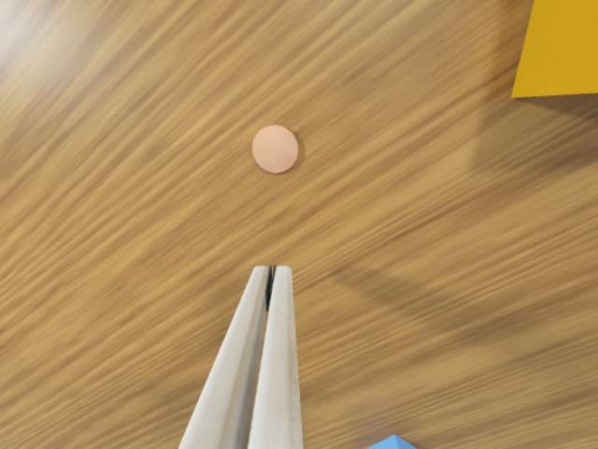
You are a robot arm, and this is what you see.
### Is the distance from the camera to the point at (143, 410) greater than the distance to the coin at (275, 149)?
yes

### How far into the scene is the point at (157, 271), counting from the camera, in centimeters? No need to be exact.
roughly 13 centimeters

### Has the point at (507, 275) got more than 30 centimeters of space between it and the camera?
no

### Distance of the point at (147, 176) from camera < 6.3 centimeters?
no

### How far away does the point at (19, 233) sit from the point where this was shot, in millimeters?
roughly 120 millimeters

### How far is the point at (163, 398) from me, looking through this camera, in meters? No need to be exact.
roughly 0.17 meters

